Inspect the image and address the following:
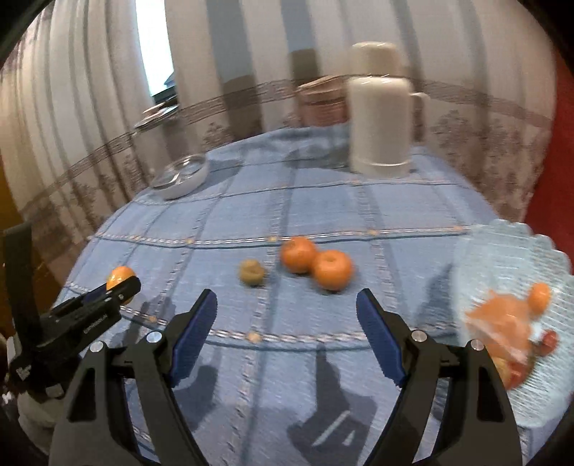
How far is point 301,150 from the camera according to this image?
19.25 inches

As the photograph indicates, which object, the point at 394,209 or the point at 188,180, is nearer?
the point at 394,209

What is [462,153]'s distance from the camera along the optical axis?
51.4cm

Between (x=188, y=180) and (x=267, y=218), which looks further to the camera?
(x=188, y=180)

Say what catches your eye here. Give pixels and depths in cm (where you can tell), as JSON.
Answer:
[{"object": "pink jar", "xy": [321, 101], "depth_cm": 32.4}, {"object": "kiwi", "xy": [252, 272], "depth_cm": 22.3}, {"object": "clear scalloped glass plate", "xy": [502, 248]}, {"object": "cream thermos jug", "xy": [380, 122], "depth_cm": 30.4}]

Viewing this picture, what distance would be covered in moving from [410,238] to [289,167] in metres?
0.288

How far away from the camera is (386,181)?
341 millimetres

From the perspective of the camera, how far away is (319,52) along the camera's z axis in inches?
15.13

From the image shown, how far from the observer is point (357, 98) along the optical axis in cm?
30.0

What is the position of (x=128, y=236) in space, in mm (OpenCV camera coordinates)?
(-294, 3, 342)

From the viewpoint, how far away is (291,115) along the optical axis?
0.479 meters

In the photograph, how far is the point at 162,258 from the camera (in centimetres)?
28.9

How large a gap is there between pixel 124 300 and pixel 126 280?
0.024 metres

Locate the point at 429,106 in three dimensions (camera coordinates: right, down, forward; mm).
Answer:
(398, -351, 428)

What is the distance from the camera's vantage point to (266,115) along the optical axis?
19.07 inches

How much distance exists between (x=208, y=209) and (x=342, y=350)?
304 millimetres

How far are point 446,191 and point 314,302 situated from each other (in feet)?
0.971

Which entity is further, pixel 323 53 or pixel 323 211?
pixel 323 53
